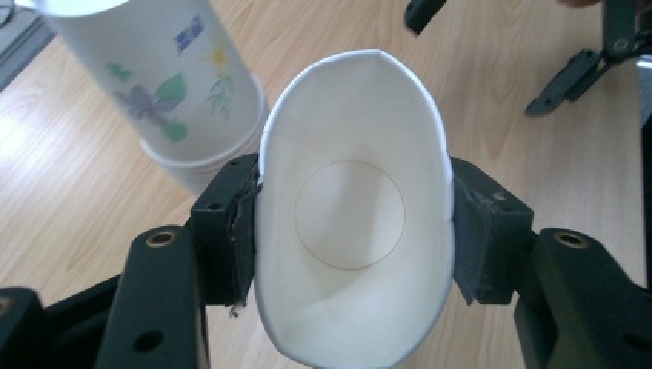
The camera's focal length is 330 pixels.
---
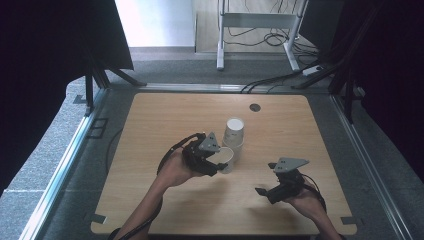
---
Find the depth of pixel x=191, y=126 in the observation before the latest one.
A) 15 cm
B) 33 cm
A
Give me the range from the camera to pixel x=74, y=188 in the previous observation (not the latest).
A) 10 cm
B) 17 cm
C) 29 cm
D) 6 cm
C
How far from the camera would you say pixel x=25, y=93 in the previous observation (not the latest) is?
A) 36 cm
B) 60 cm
A
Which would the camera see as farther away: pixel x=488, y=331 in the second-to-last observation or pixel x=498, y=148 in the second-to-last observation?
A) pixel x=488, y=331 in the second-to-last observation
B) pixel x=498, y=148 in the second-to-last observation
B
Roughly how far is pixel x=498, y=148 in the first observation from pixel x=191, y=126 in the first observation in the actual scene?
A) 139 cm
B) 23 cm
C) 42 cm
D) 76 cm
B
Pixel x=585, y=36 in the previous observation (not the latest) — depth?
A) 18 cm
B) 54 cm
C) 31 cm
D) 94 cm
C
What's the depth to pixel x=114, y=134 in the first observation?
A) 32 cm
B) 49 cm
A
